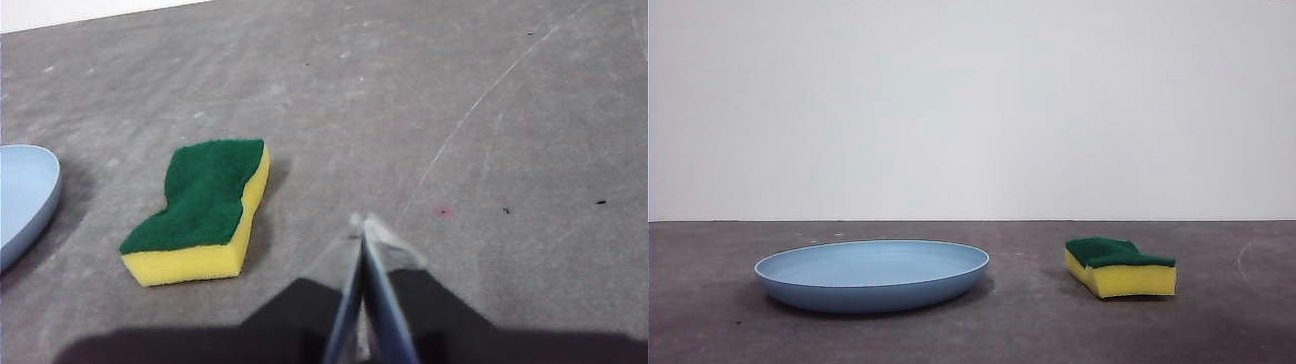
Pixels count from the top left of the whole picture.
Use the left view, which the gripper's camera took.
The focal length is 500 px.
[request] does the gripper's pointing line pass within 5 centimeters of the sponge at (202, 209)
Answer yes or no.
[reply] No.
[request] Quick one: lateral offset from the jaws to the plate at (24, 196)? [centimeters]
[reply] Left: 26.1 centimeters.
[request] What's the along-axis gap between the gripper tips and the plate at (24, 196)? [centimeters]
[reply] 23.0 centimeters.
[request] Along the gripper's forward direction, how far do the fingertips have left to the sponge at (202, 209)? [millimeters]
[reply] 148 millimeters.
